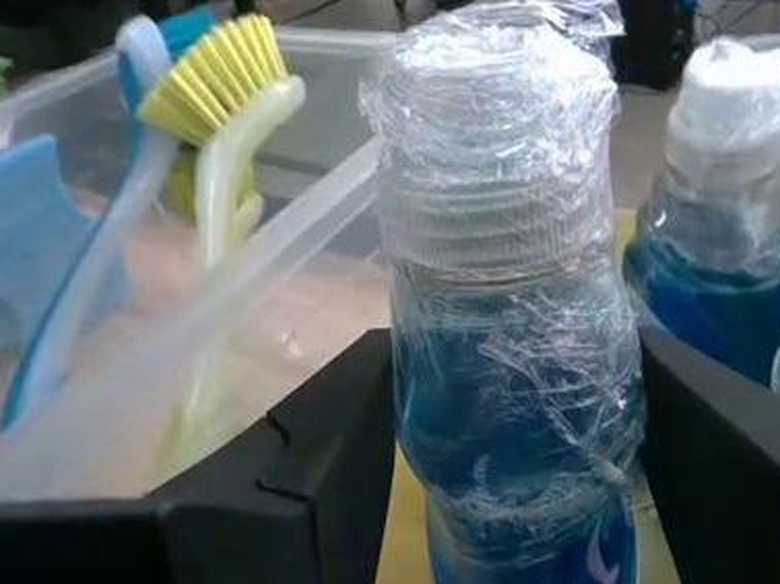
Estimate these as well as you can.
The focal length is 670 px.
Query: What would you say the width of the wrapped cap at (496, 147) is (centimetres)? A rough figure will do.
Result: 3 cm
Query: What distance separates the wrapped cap at (496, 147) from the camera?
[A] 5 cm
[B] 13 cm
[C] 3 cm
[D] 8 cm
Result: D
